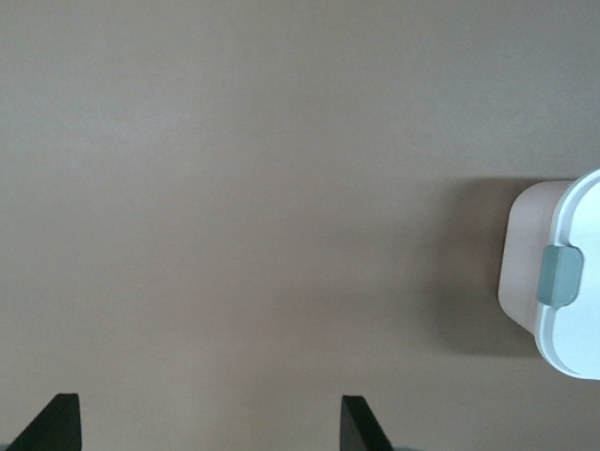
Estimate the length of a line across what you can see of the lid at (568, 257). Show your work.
Actual size ≈ 20.5 cm
Edge pixels: (568, 189), (568, 373)
Size in pixels = 373 − 189 = 184 px
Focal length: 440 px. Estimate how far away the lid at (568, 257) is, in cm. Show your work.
Depth = focal length × actual size ÷ size in pixels = 440 × 20.5 ÷ 184 = 49.0 cm
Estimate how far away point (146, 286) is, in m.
0.644
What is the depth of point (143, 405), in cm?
67.9
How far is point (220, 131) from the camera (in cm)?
60.2
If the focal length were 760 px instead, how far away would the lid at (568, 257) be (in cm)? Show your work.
Depth = focal length × actual size ÷ size in pixels = 760 × 20.5 ÷ 184 = 84.7 cm
